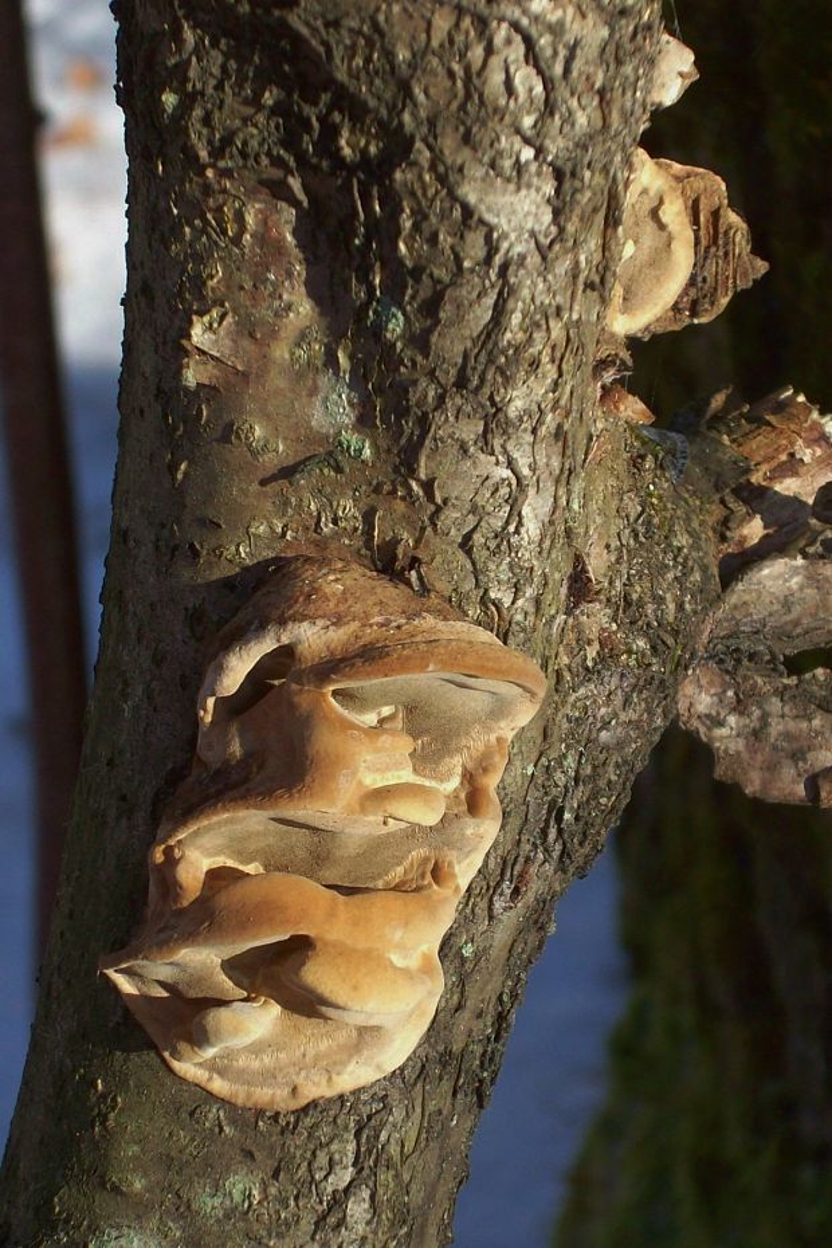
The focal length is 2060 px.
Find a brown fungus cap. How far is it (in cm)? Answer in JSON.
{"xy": [324, 835], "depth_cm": 53.8}
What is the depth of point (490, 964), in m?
0.635
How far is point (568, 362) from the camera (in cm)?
56.8
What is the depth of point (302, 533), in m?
0.566
